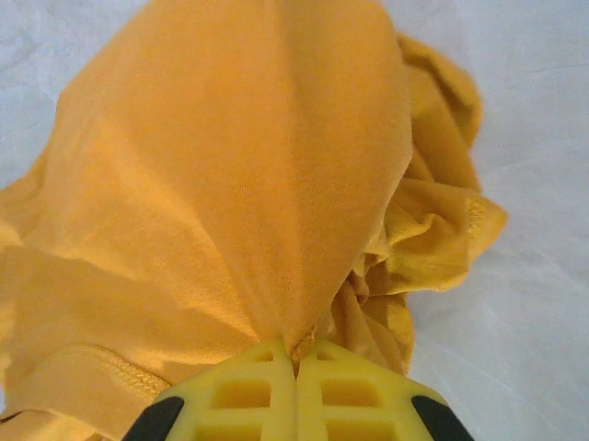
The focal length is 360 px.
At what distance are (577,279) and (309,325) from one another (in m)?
0.139

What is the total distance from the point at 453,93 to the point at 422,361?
131 millimetres

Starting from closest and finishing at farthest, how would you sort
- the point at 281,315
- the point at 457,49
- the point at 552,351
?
the point at 281,315 → the point at 552,351 → the point at 457,49

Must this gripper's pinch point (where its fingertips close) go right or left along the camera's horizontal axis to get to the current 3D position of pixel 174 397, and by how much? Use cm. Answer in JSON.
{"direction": "left", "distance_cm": 2.2}

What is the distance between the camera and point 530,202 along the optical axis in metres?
0.164

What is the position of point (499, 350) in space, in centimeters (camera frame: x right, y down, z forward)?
(9.6, 5.9, 16.4)

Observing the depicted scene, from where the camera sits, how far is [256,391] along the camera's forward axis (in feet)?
0.234

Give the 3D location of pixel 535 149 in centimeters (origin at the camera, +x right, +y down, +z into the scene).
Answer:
(11.3, -3.4, 16.5)

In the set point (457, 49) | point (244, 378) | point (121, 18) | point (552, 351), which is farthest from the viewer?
point (121, 18)

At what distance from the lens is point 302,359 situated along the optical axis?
7.7cm

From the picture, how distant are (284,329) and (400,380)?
0.030 metres

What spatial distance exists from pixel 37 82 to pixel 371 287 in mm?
310

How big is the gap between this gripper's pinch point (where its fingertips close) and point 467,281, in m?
0.114

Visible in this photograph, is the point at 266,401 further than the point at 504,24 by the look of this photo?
No

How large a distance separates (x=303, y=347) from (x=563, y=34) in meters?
0.188

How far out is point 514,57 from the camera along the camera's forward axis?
17.1 cm

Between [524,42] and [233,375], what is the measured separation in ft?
0.642

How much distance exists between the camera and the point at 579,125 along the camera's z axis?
16.0cm

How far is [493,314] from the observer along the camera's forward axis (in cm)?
16.6

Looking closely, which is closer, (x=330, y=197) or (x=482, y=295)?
(x=330, y=197)

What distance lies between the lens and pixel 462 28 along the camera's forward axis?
18.1cm

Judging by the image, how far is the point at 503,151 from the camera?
6.68 inches

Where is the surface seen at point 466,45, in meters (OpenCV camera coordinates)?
(0.088, -0.088, 0.179)

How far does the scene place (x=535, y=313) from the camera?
160 mm

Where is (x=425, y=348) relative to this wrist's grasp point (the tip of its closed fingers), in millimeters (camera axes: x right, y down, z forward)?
(64, 27, 82)

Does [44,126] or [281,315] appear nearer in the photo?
[281,315]

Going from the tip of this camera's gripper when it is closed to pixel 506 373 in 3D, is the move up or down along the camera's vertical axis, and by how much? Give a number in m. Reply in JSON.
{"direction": "down", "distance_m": 0.034}
